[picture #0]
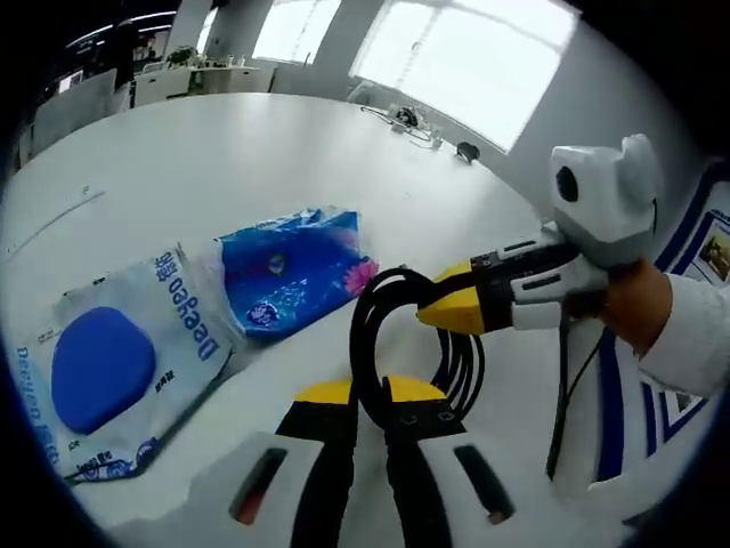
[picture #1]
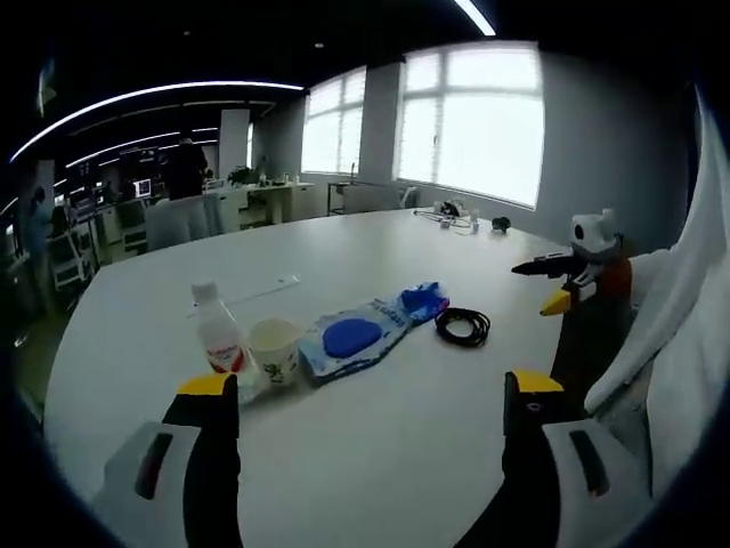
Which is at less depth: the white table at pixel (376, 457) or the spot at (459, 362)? The white table at pixel (376, 457)
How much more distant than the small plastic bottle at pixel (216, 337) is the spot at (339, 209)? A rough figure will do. 124 inches
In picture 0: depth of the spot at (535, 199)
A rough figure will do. 59 inches
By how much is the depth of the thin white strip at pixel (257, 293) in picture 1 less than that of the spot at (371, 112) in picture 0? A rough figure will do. 21 inches
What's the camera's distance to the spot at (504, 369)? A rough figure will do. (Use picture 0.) 8 inches
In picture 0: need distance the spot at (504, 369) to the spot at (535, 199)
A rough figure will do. 73 inches
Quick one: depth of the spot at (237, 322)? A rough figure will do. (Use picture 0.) 5 inches
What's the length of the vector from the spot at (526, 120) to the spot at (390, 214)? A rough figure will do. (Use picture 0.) 71 inches
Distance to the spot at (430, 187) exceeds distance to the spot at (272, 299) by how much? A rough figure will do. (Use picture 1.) 80 inches
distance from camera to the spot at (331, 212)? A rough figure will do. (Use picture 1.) 131 inches
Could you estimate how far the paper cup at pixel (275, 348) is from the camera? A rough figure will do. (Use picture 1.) 10 inches
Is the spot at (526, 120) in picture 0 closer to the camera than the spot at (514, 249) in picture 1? No
